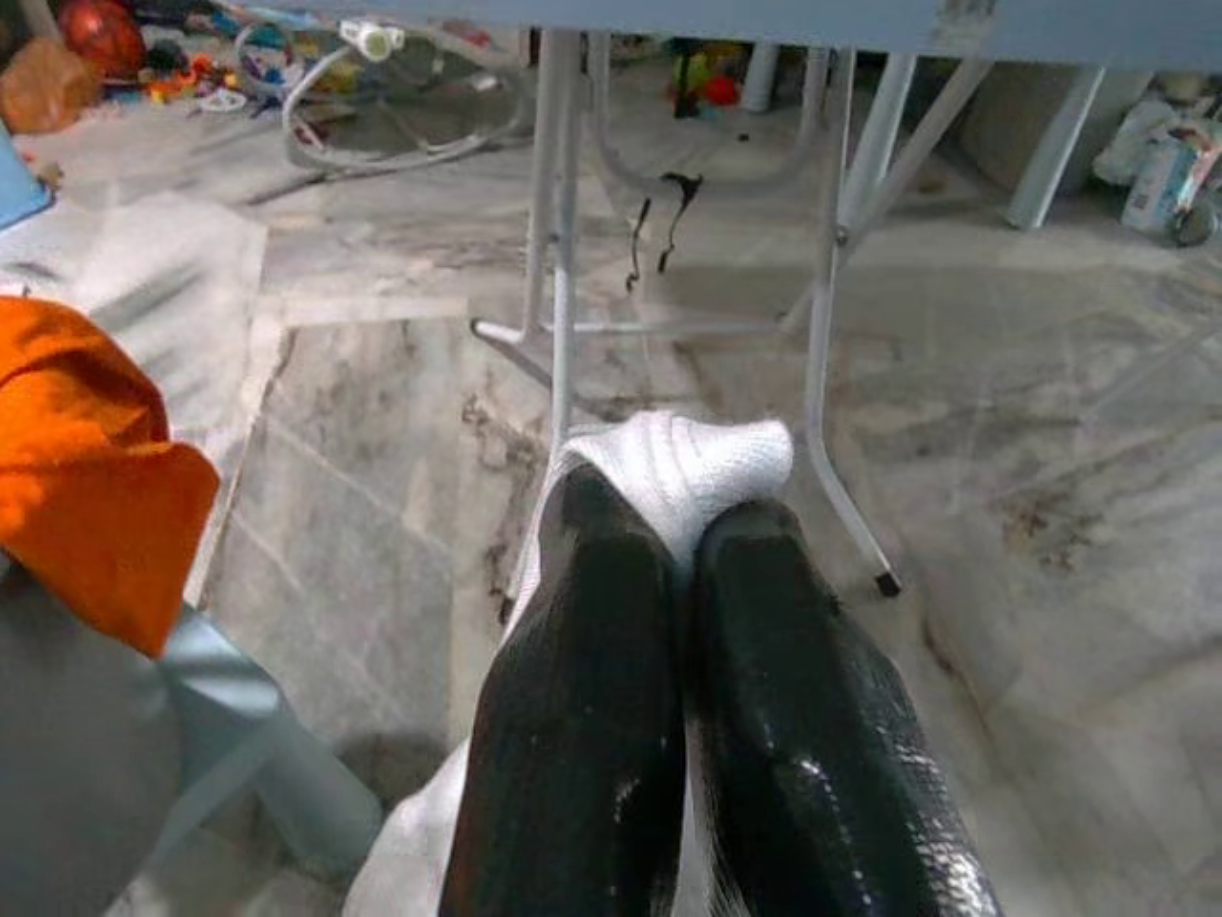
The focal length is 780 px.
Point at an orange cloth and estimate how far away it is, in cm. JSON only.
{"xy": [104, 501], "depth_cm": 32.8}
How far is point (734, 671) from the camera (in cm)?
6.3
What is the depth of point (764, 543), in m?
0.07
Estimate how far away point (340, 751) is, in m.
0.83
